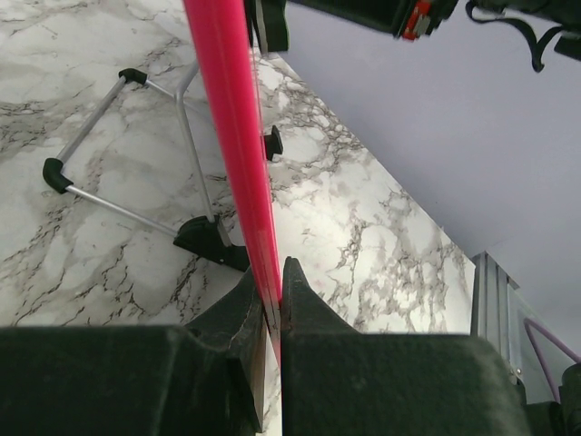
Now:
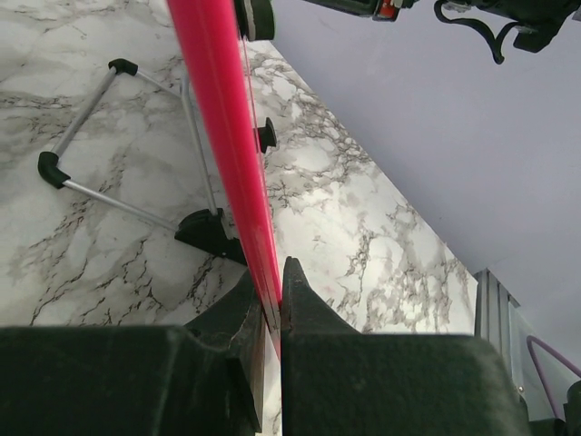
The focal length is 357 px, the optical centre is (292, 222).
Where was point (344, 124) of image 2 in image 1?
[334, 112]
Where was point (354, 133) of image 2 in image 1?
[345, 119]
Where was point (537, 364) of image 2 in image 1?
[537, 345]
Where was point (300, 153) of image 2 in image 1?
[288, 144]
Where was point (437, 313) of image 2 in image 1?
[432, 300]
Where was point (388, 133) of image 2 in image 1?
[380, 117]
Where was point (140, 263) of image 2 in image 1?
[120, 269]
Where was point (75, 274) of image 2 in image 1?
[53, 285]
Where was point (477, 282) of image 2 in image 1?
[474, 266]
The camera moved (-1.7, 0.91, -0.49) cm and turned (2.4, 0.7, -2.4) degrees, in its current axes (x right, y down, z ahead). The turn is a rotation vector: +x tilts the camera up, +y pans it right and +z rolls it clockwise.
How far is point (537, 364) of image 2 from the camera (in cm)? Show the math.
Match in image 1: (537, 345)
Lens distortion: small
With the camera's turn undone = (537, 345) rotated by (-2.4, -0.7, 2.4) degrees = (529, 371)
Shift in x = 529 - 537 = -8 px, too small to triangulate
Depth: about 55.6 cm
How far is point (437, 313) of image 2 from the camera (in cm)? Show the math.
Match in image 1: (432, 300)
Lens distortion: small
With the camera's turn undone = (432, 300) rotated by (-2.4, -0.7, 2.4) degrees = (425, 321)
Shift in x = 425 - 437 = -12 px
Pixels from centre = 425 - 292 = 133 px
Depth = (focal length * move right - pixels from centre * move ahead) / shift = (357 * (-1.7) - 133 * (-0.49)) / (-12) = (-606.9 - (-65.17)) / (-12) = -541.73 / (-12) = 45.1 cm
